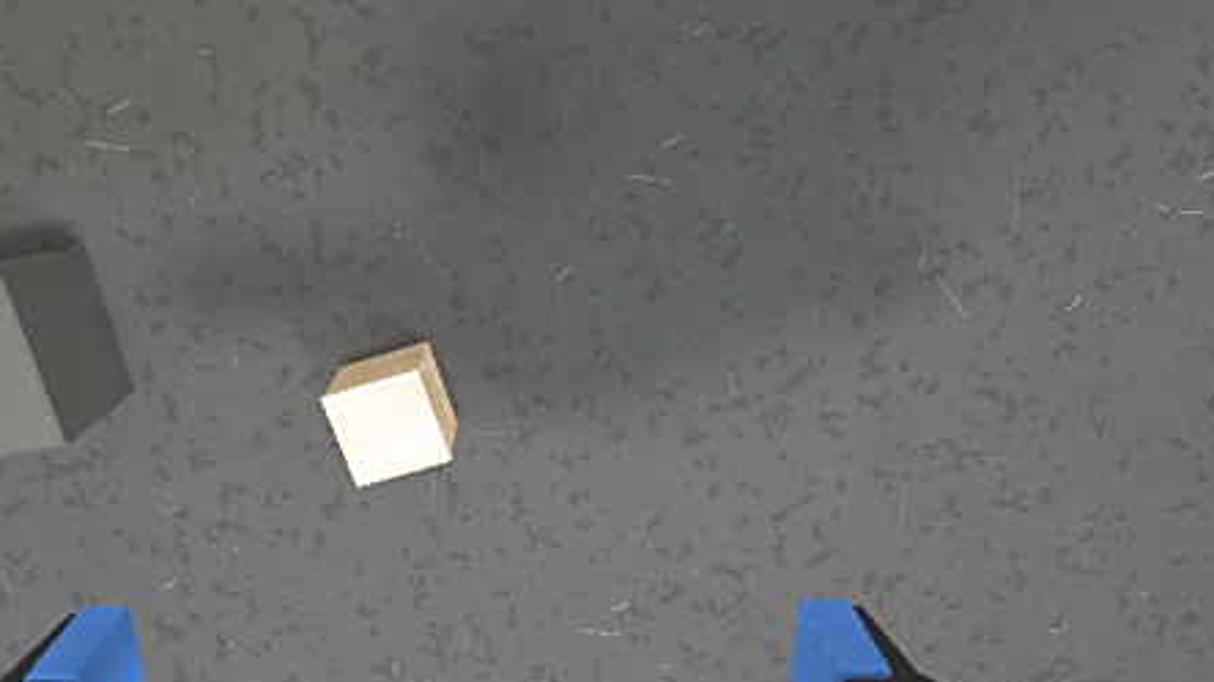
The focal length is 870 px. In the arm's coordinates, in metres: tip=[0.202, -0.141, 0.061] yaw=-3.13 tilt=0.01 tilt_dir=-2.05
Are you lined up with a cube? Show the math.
Cube: at (390, 414)
Where the gripper would land: (493, 358)
Offset right in the picture ≈ -0.027 m
Offset up in the picture ≈ -0.008 m
Picture right, in the arm's axes = (cos(yaw), sin(yaw)) = (cos(-3.13), sin(-3.13)) = (-1.000, -0.012)
Picture up, in the arm's axes = (-sin(yaw), cos(yaw)) = (0.012, -1.000)
Move = offset right · picture right + offset up · picture up = -0.027 · (-1.000, -0.012) + (-0.008) · (0.012, -1.000) = (0.027, 0.008) m
New position = tip + move = (0.202, -0.141) + (0.027, 0.008) = (0.229, -0.133) m
Distance to move = √(0.027² + 0.008²) = 0.028 m
Lined up (within 0.02 m)? 0.028 ≥ 0.02, so no
